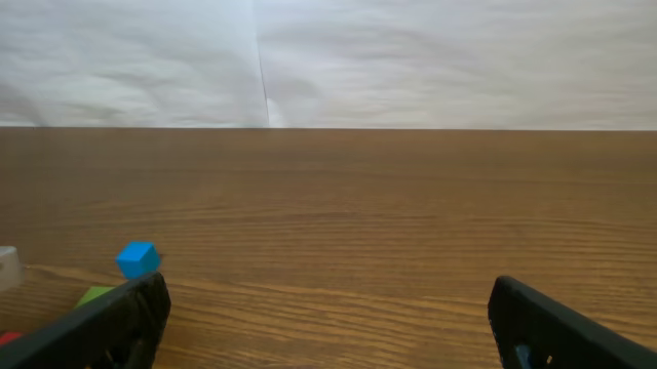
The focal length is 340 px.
What lateral offset do the fingertips have to make up to be aligned with the blue cube at pixel (138,259), in cm? Round it.
left 19 centimetres
how far till the fingertips are even with the blue cube at pixel (138,259)
Give it in cm. Round it.
18 centimetres
